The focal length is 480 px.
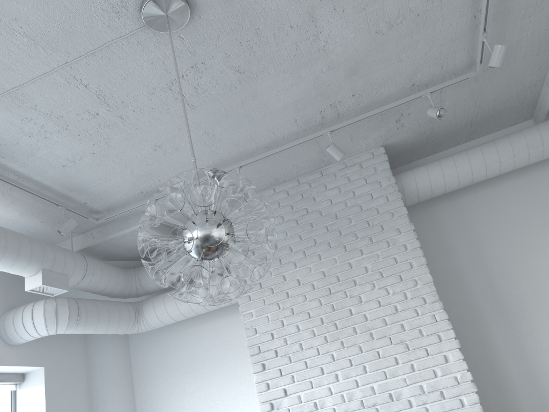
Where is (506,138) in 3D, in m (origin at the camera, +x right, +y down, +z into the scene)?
(2.00, -0.58, 4.10)

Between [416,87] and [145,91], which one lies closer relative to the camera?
[145,91]

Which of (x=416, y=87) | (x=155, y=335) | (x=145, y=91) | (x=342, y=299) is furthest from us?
(x=155, y=335)

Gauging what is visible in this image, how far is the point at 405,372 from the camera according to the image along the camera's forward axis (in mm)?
3627

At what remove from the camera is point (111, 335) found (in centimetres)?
504

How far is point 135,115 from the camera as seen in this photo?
3129mm

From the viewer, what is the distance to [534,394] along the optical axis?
150 inches

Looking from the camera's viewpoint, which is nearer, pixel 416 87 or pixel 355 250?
pixel 416 87

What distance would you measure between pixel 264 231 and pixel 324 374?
244cm

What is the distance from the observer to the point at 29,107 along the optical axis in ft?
9.31

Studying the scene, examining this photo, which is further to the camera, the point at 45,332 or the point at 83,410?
the point at 83,410

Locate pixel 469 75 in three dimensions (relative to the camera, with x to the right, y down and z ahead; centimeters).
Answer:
(143, -95, 349)

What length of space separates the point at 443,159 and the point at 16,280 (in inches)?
159

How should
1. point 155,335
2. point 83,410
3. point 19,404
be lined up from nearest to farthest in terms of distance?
point 19,404 < point 83,410 < point 155,335

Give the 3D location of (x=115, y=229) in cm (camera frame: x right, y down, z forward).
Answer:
(-147, 22, 440)

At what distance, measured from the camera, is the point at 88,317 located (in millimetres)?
4201

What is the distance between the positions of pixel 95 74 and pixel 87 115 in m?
0.38

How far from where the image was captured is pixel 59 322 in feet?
13.2

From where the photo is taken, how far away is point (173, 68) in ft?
9.29

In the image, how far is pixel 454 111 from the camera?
4.06 metres

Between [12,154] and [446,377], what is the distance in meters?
3.47

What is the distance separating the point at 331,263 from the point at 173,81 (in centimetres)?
205

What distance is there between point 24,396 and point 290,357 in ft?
8.11
